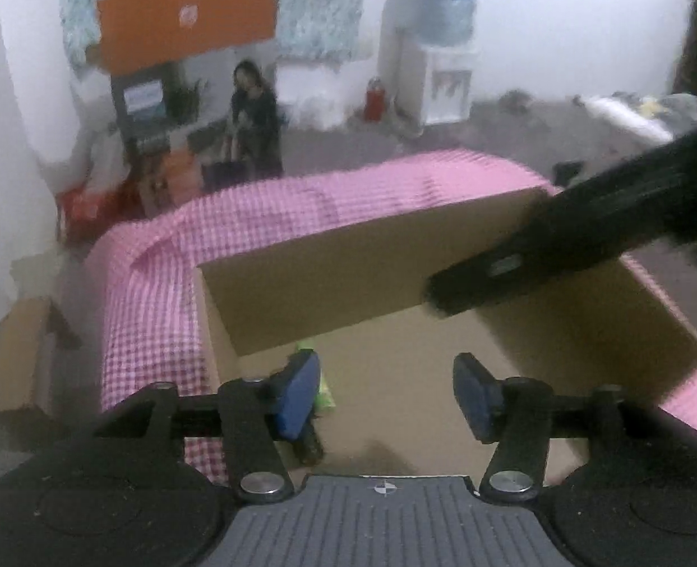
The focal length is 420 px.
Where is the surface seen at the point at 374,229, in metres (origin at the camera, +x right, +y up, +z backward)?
(0.019, 0.041, -0.317)

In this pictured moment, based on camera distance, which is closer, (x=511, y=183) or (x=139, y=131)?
(x=511, y=183)

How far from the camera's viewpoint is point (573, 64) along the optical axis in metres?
1.850

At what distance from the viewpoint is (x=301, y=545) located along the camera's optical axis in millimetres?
52

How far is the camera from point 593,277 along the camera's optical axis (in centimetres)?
31.0

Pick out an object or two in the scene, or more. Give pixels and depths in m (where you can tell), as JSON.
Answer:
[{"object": "tube", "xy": [324, 391]}, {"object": "small cardboard carton", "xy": [21, 364]}, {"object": "open cardboard box", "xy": [329, 279], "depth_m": 0.334}, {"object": "water dispenser", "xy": [442, 55]}, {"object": "pink checked cloth", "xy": [150, 307], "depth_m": 0.383}, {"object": "orange box", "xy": [189, 15], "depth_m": 0.777}]

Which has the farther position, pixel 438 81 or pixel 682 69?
pixel 682 69

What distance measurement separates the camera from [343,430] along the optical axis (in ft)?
1.004

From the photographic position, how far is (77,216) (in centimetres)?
107.5

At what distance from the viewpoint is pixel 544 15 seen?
1.613m

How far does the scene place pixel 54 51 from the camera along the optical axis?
3.430ft

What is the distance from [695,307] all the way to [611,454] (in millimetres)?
723

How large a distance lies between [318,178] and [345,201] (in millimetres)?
52

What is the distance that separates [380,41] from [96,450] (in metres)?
1.860

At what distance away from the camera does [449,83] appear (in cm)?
158.2

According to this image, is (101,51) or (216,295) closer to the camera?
(216,295)

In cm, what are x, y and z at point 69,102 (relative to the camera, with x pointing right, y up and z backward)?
(-106.8, 65.2, -122.3)

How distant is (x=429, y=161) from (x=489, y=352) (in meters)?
0.322
